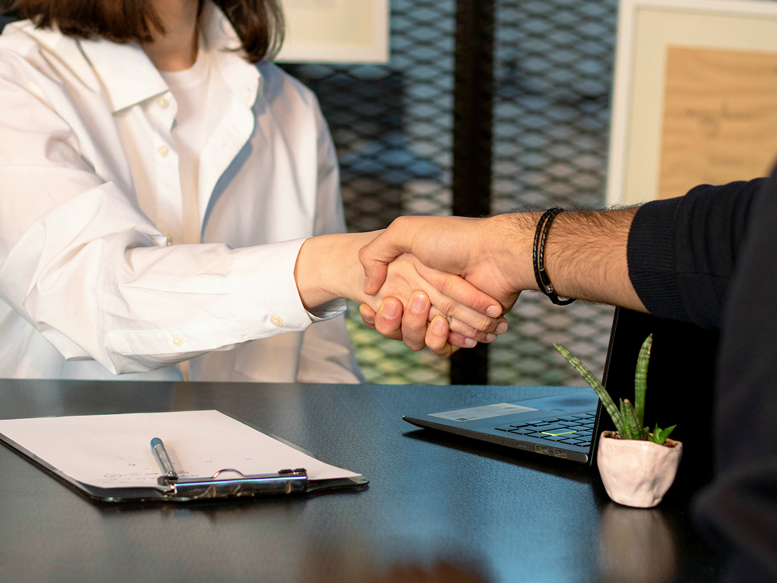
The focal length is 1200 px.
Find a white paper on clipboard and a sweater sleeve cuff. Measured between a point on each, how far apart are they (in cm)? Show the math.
White paper on clipboard: pixel (134, 458), depth ≈ 98.0 cm
Sweater sleeve cuff: pixel (656, 258), depth ≈ 104.1 cm
Gap across the image ≈ 47.1 cm
Depth gap = 104.1 - 98.0 = 6.1 cm
Straight-line distance = sqrt(gap across the image^2 + depth gap^2) = sqrt(47.1^2 + 6.1^2) = 47.5 cm
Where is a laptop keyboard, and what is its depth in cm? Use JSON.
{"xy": [557, 428], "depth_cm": 113.3}
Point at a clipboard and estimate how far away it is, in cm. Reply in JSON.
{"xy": [197, 483], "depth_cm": 90.3}
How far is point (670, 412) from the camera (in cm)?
100.0
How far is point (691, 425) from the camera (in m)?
1.012
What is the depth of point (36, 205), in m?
1.382
